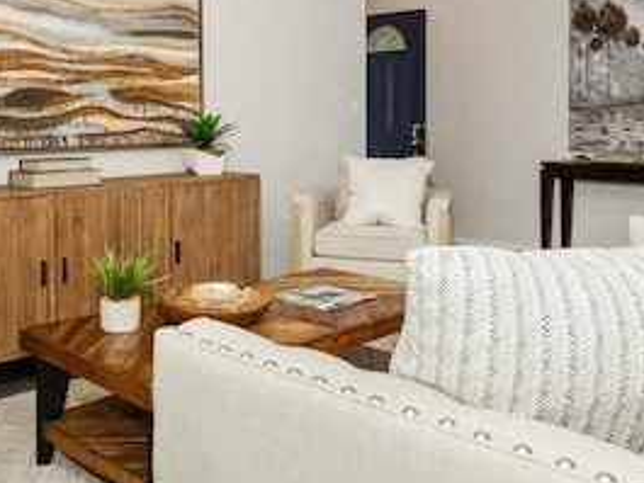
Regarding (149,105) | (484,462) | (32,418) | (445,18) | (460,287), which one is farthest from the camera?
(445,18)

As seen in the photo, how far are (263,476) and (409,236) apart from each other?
309 centimetres

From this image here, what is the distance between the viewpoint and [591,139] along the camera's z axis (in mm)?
6106

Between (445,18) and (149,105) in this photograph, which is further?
(445,18)

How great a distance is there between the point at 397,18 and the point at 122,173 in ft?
12.5

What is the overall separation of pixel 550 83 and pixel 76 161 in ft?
13.0

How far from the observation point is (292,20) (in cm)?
484

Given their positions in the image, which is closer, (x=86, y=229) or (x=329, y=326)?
(x=329, y=326)

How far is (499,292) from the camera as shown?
1.09 meters

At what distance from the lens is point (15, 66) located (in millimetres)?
3532

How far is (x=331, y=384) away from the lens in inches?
44.2

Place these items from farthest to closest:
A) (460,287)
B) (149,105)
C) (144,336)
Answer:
(149,105)
(144,336)
(460,287)

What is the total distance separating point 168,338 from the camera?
1.33m

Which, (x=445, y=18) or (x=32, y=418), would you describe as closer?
(x=32, y=418)

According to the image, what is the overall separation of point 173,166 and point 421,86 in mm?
3258

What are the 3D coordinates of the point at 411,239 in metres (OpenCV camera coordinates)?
(0.44, -0.02, 4.19)

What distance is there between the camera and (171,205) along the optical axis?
3.81 metres

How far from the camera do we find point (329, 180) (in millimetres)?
5221

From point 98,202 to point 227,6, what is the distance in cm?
154

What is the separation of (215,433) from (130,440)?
1266 millimetres

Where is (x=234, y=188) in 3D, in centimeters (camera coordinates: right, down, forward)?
(-45, -27, 410)

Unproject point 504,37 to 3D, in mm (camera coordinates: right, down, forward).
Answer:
(1426, -1621, 6469)

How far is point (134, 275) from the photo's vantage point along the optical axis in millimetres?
2506
